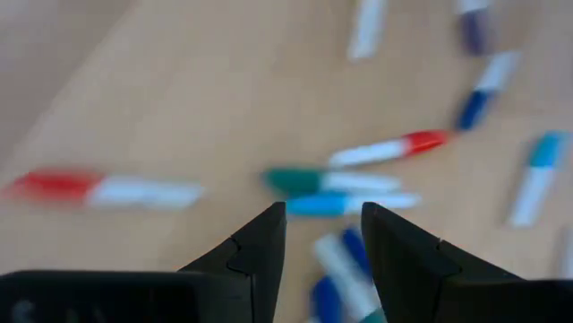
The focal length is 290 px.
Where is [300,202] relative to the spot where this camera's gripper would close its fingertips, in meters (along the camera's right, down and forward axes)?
(-0.003, 0.003, 0.063)

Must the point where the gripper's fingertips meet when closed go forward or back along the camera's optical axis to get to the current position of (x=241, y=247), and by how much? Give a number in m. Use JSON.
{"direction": "back", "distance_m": 0.039}

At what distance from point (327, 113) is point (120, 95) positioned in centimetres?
13.0

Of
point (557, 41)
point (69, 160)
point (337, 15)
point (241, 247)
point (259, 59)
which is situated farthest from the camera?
point (557, 41)

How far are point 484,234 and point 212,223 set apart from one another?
19.5 cm

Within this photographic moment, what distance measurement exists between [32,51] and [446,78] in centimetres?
28.3

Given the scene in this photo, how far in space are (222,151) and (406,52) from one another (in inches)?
6.52

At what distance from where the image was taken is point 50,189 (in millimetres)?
150

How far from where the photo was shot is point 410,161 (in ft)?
0.687

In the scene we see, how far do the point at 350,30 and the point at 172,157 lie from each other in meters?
0.160

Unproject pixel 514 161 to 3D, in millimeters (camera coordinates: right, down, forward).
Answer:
(184, -2, 234)

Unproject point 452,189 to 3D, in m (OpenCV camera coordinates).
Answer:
(0.121, 0.019, 0.214)

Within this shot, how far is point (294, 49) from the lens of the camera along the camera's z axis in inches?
8.08

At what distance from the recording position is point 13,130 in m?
0.153

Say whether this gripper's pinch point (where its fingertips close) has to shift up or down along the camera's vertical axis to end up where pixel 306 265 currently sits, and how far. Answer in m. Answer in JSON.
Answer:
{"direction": "down", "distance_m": 0.042}

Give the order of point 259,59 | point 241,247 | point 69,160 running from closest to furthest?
1. point 241,247
2. point 69,160
3. point 259,59

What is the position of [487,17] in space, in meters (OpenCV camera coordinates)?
(0.181, -0.134, 0.262)

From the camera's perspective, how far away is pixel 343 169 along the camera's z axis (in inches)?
7.51

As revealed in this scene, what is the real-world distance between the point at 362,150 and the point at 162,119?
127 mm

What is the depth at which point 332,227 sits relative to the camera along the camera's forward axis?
0.607 feet

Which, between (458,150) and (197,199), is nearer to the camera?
(197,199)

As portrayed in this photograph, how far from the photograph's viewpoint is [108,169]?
0.160 m

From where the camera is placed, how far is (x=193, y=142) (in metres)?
0.175

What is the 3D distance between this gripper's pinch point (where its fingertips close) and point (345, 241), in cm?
8.0

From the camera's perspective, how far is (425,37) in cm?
23.8

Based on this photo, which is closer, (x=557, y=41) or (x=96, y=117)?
(x=96, y=117)

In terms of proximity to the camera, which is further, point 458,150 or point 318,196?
point 458,150
